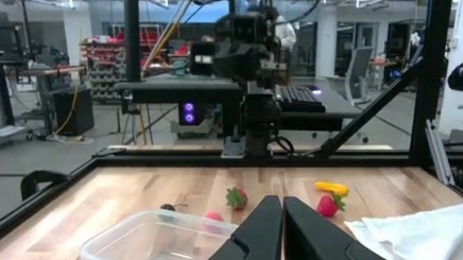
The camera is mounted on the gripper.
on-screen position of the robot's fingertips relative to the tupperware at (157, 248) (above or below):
Above.
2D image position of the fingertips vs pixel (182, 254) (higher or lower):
Higher.
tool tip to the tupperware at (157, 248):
436 millimetres.
